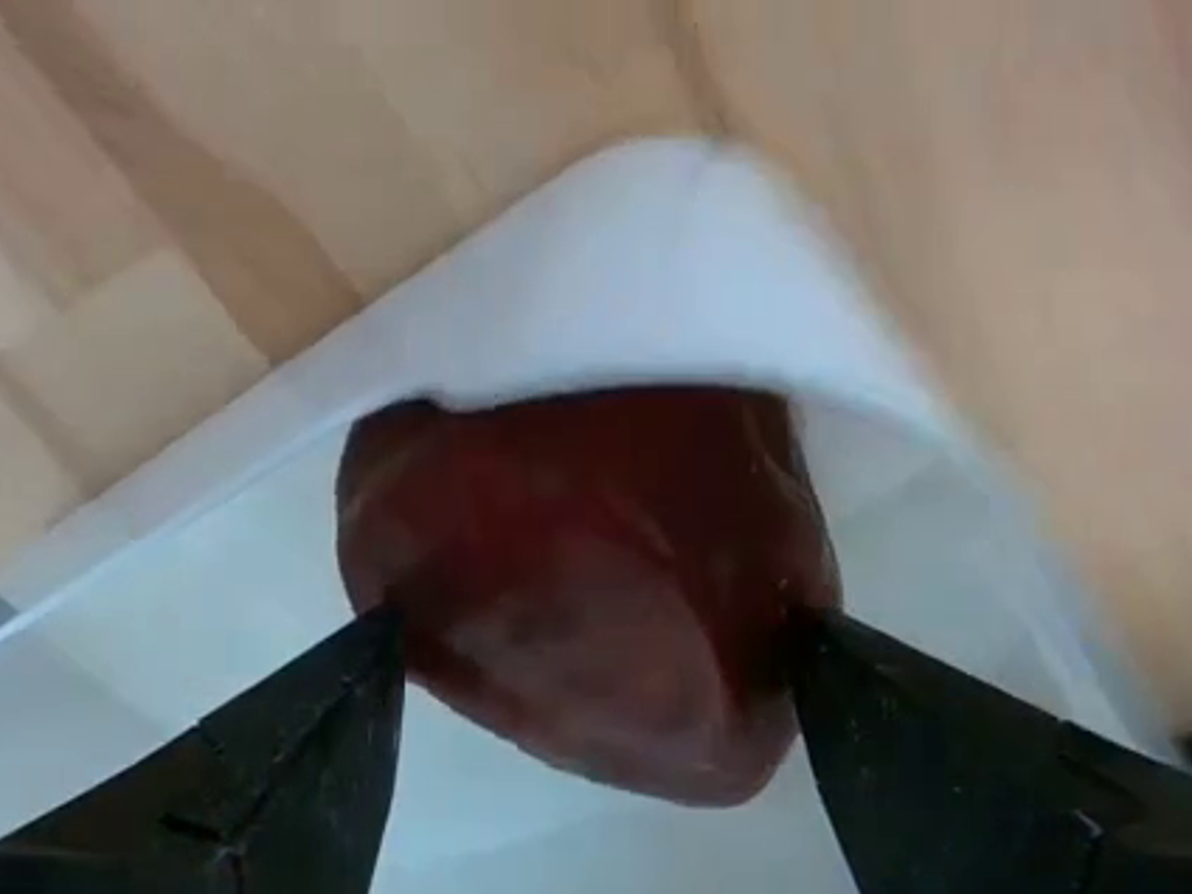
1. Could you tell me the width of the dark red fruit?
60 mm
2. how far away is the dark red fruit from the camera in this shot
99 mm
